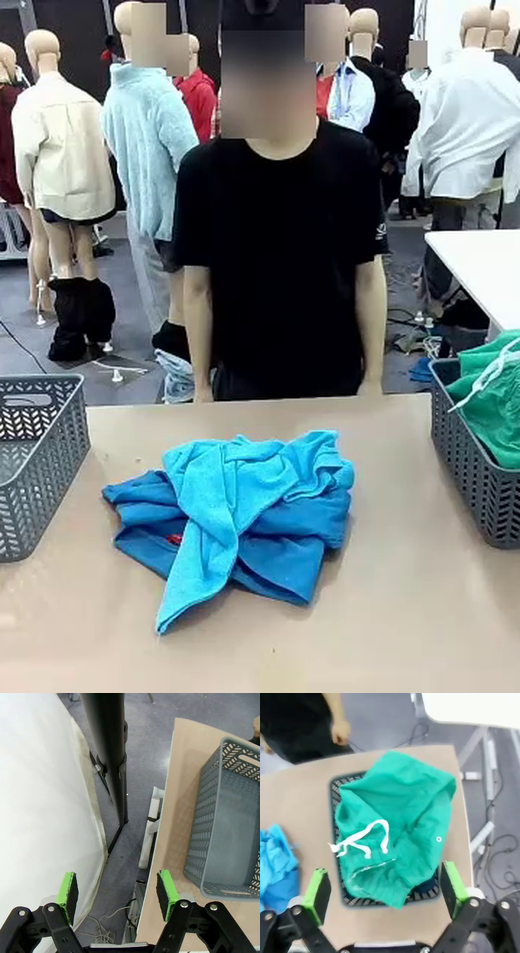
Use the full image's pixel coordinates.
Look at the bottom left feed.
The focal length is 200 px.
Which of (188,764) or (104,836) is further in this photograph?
(104,836)

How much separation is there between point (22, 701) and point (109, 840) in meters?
0.979

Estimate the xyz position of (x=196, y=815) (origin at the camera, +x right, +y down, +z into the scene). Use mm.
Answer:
(148, -17, 420)

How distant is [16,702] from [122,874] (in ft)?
3.683

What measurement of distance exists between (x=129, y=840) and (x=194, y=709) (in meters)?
1.211

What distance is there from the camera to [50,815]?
0.553 meters

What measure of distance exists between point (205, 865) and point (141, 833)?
0.994 meters

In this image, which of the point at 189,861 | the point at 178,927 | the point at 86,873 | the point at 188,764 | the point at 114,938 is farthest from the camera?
the point at 114,938

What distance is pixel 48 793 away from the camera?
579 mm

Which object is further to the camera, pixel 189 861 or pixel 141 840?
pixel 141 840

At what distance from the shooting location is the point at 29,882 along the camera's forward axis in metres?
0.358

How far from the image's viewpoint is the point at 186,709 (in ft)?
4.588

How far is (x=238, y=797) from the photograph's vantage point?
44.5 centimetres

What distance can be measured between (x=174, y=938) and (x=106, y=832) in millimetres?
1231

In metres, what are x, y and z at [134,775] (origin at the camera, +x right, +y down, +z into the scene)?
(0.032, -0.332, 1.339)

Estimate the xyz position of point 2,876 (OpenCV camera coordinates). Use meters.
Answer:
(-0.220, 0.092, 0.283)

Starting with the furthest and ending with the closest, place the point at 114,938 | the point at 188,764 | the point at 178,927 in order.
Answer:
the point at 114,938, the point at 188,764, the point at 178,927

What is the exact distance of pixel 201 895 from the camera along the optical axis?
431 mm

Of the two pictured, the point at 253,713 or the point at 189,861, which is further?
the point at 253,713

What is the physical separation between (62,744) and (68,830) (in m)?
0.500

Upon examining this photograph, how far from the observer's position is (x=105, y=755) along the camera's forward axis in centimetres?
16.7

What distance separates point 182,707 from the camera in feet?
4.589

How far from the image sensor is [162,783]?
133.9cm
